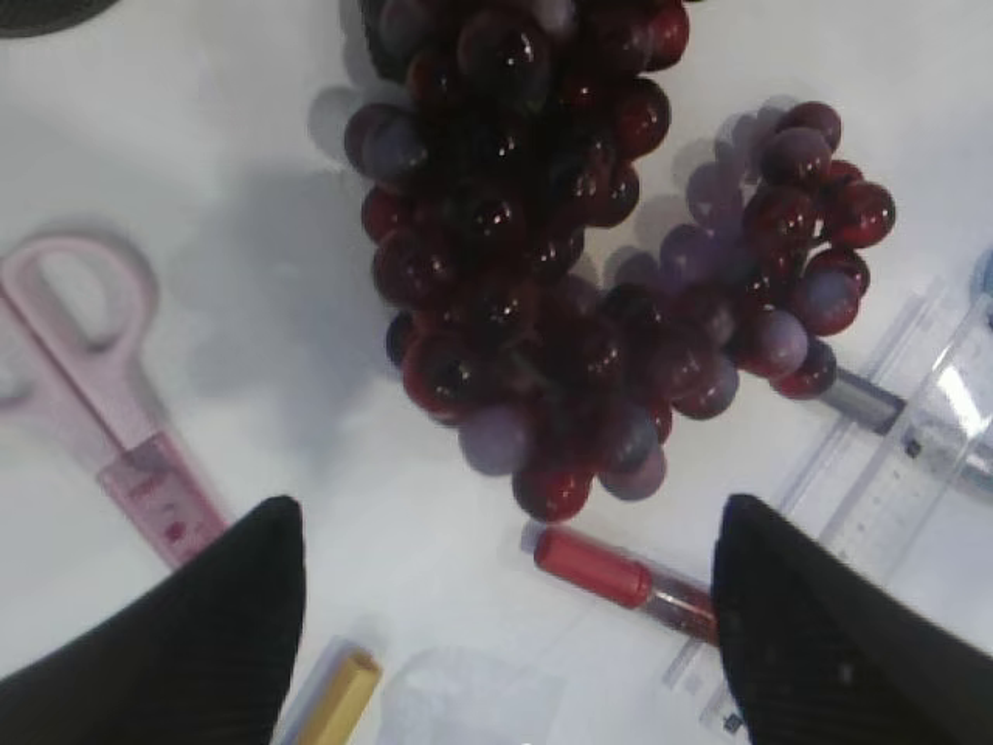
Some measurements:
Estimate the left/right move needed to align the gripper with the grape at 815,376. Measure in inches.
3.3 inches to the right
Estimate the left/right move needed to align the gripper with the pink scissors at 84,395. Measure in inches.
4.0 inches to the left
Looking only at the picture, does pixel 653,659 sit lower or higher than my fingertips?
lower
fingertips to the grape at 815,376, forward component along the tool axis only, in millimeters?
93 millimeters
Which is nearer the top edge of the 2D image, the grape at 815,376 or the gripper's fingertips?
the grape at 815,376
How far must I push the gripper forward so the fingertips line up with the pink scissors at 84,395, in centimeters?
6.5 centimeters
